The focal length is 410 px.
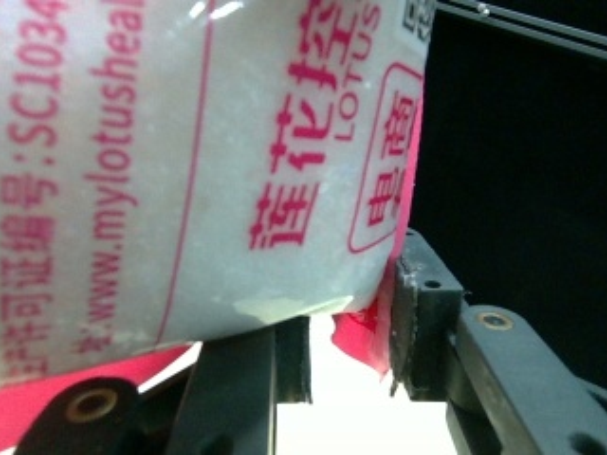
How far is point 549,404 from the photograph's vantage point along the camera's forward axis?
5.2cm

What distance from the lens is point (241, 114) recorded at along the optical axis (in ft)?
0.166

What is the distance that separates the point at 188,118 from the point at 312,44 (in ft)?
0.058

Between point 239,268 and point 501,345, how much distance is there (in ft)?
0.139

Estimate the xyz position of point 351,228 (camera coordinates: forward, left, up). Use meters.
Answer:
(0.068, -0.008, 0.000)

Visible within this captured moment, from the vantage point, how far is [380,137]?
63 millimetres

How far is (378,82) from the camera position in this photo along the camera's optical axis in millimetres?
58

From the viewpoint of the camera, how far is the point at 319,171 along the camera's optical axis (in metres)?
0.059

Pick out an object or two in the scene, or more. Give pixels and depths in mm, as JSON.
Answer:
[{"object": "white plastic bag", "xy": [143, 171], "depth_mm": 48}]

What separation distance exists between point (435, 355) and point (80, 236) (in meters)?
0.063

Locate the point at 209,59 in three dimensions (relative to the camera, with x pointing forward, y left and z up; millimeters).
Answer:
(46, 11, 19)

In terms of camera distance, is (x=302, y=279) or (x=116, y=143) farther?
(x=302, y=279)

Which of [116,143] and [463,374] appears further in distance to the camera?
[463,374]

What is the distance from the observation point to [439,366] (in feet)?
0.255

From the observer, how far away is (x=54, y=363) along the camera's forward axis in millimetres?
55

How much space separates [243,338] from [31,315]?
3.0 centimetres

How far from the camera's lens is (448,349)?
75 mm
